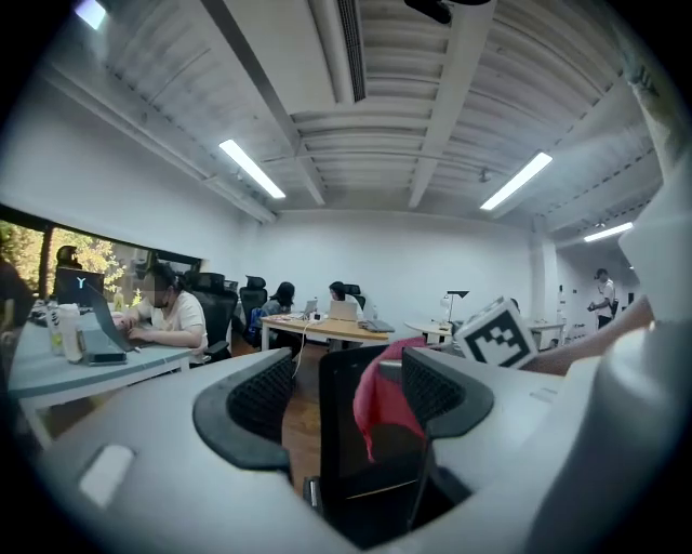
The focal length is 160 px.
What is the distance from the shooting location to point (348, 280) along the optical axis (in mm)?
2758

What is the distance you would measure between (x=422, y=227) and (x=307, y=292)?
7.618 feet

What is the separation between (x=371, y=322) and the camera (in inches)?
60.27

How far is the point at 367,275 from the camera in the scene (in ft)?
8.933

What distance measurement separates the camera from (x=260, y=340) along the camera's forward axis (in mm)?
1560

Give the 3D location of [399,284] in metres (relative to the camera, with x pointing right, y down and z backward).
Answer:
(0.856, 0.181, -2.630)

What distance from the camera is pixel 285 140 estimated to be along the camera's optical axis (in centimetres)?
141.8

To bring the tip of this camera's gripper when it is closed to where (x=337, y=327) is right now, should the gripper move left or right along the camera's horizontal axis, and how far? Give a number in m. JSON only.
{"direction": "left", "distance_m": 0.098}

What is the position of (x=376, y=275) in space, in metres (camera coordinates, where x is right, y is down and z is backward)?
(0.485, 0.037, -2.698)

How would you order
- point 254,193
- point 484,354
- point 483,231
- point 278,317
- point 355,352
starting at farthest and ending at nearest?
point 254,193
point 483,231
point 278,317
point 355,352
point 484,354

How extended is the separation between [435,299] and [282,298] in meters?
2.324

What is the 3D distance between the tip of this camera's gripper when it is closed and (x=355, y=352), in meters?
0.327

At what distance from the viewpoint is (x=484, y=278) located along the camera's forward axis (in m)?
2.416

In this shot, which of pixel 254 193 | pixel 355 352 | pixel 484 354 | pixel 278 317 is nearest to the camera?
pixel 484 354

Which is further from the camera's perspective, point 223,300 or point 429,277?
point 429,277

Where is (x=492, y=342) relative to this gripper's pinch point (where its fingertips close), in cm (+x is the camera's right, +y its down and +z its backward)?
(13.4, 1.5, -1.3)

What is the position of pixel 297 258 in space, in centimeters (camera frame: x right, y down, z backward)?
(-92.0, -27.9, -293.3)

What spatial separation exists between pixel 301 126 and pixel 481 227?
10.872ft

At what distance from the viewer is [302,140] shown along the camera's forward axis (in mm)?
1670

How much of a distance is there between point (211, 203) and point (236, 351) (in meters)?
2.494

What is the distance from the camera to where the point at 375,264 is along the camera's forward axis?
8.918 ft

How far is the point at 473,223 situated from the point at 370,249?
200.8cm

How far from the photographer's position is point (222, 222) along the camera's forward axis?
2.568 m

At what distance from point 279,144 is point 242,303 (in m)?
1.851

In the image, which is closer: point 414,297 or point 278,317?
point 278,317

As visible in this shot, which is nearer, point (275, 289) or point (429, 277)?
point (429, 277)

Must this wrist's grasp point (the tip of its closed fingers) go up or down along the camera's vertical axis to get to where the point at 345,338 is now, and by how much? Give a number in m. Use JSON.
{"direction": "down", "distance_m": 0.480}
